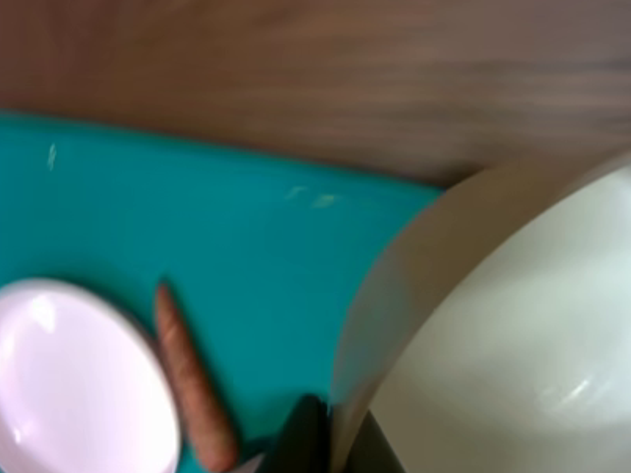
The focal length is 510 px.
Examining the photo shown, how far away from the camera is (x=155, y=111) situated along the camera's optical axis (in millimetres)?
318

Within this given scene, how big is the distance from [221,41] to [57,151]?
139 mm

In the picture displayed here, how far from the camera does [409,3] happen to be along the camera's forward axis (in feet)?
0.860

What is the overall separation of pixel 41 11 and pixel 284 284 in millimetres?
236

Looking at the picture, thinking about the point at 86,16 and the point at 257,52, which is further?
the point at 86,16

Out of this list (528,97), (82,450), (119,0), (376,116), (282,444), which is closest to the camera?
(282,444)

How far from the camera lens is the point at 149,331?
1.133 ft

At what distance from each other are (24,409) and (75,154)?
20.5 cm

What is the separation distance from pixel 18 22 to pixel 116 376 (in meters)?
0.246

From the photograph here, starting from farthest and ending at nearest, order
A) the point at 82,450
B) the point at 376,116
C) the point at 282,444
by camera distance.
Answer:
the point at 82,450
the point at 376,116
the point at 282,444

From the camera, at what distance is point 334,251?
0.298m

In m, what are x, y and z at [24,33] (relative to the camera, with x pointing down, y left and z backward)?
(-0.134, 0.192, -0.337)

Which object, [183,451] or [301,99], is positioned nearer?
[301,99]

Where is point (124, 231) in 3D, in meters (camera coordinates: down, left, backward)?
(-0.004, 0.126, -0.339)

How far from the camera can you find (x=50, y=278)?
14.37 inches

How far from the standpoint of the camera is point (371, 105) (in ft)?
0.911

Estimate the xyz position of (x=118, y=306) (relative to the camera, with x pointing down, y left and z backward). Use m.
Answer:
(0.048, 0.135, -0.351)

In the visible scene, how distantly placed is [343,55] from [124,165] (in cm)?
15.7

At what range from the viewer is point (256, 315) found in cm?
32.1

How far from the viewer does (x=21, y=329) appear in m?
0.374

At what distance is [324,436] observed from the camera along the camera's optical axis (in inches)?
3.24

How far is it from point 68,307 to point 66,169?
95 mm

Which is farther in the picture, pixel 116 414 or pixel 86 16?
pixel 116 414
